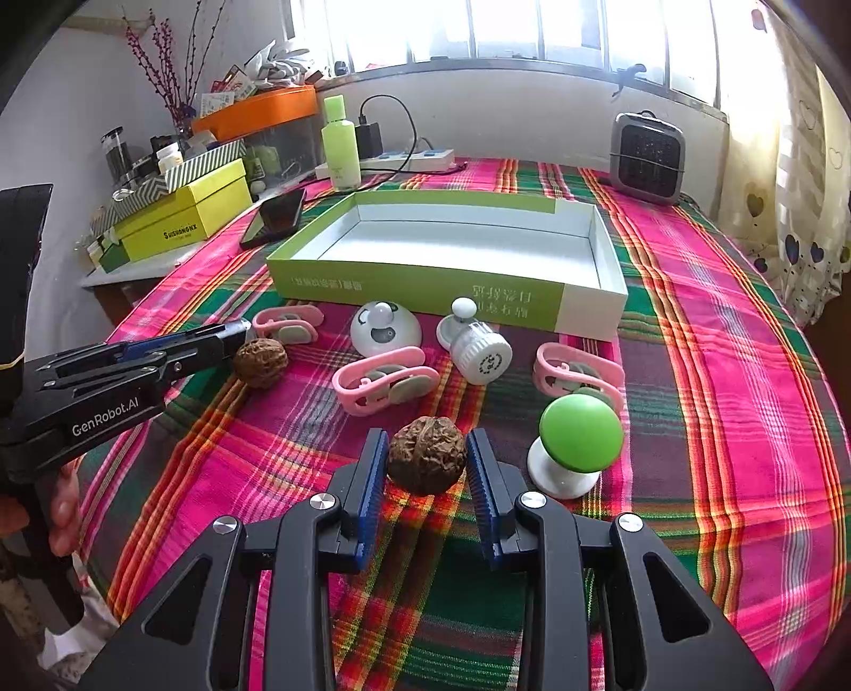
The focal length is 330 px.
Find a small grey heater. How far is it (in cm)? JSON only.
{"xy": [648, 150], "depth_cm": 31.1}
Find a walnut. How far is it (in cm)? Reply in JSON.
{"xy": [426, 459], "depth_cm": 10.4}
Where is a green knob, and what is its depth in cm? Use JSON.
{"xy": [580, 430], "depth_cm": 10.6}
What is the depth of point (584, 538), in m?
0.07
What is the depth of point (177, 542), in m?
0.11
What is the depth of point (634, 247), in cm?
25.5
